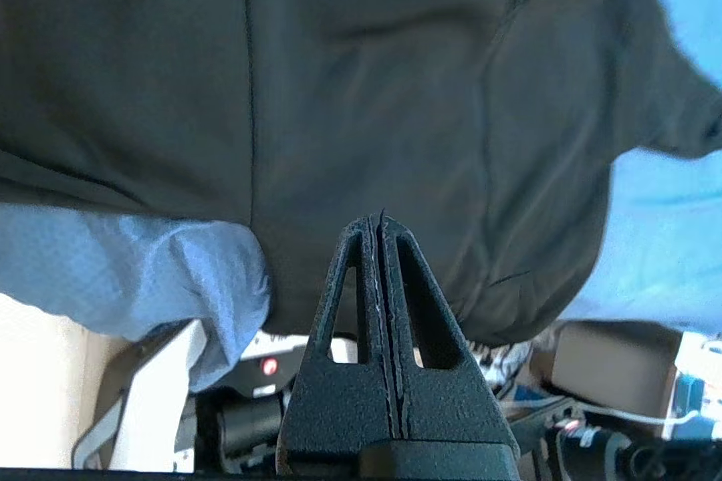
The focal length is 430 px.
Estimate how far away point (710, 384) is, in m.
1.00
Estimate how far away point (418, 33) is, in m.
0.36
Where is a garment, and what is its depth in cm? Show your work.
Location: (129, 272)
Edge pixels: (4, 203), (258, 328)
Size in pixels = √((258 - 4)² + (328 - 203)²) = 283 px
Real size ≈ 19.6 cm
Distance = focal length × real size / size in pixels = 430 × 19.6 / 283 = 29.8 cm
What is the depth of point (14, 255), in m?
0.28
